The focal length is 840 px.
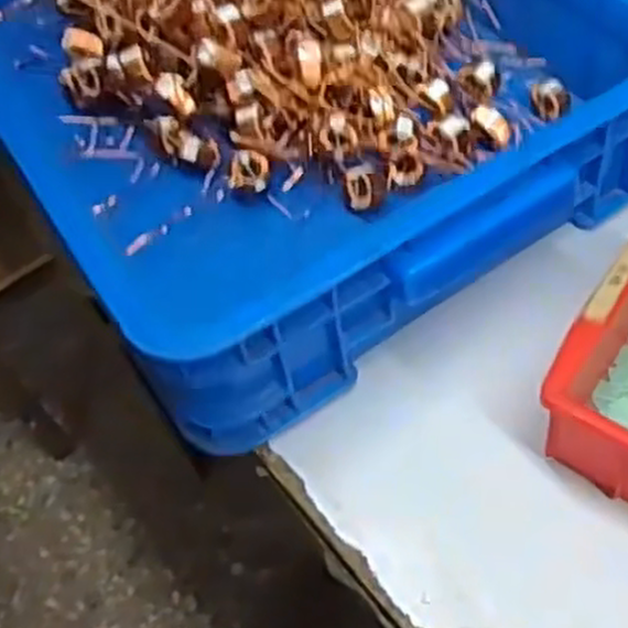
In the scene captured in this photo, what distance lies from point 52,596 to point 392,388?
2.824 ft

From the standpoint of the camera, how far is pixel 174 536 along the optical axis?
1149mm

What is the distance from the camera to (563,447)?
1.233ft

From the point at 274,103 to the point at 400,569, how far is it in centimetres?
25.8

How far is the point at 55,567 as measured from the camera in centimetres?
116.9

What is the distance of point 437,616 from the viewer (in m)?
0.365

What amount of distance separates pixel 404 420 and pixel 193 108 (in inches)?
8.93

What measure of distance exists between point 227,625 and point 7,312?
560mm

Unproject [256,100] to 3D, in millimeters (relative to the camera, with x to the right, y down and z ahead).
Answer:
(-32, -122, 481)

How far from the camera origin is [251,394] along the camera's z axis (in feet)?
1.315

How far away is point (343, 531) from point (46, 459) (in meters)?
0.952

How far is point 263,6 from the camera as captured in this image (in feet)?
1.535

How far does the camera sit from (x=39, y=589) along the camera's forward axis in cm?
115.3

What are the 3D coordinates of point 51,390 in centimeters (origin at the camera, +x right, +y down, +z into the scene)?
(-36.4, 10.5, 126.7)

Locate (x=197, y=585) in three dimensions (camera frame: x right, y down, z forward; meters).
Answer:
(-0.140, 0.339, 1.117)

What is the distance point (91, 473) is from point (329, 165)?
86.9cm

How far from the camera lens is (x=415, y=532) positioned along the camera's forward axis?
39.3cm

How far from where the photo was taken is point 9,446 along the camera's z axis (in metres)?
1.288
